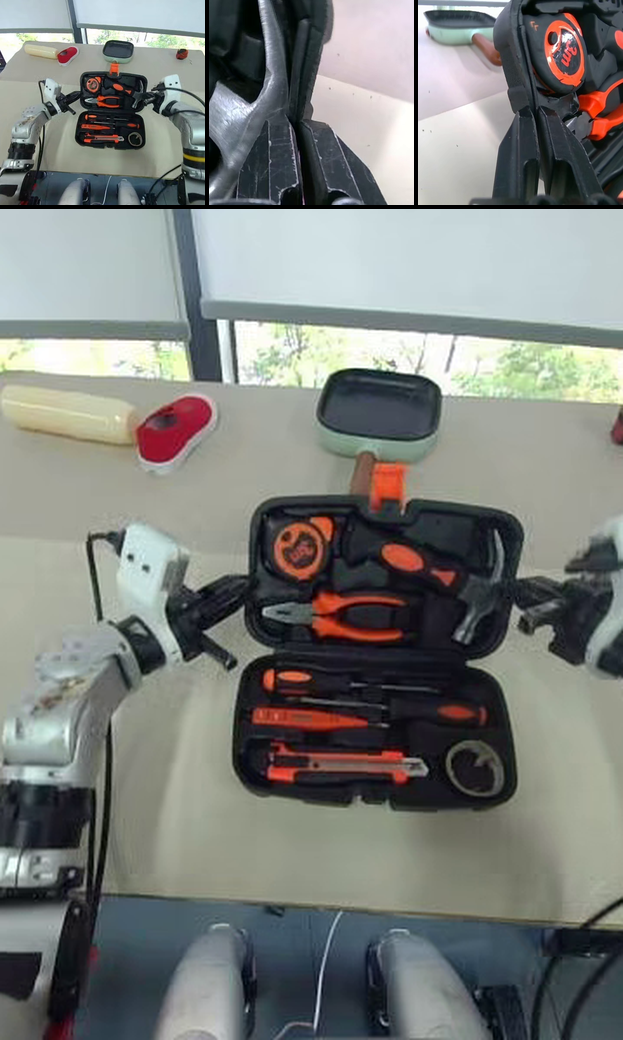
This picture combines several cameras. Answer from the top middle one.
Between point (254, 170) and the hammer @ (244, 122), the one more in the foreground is point (254, 170).
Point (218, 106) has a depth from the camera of 0.106 m.
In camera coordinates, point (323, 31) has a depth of 0.094 m.
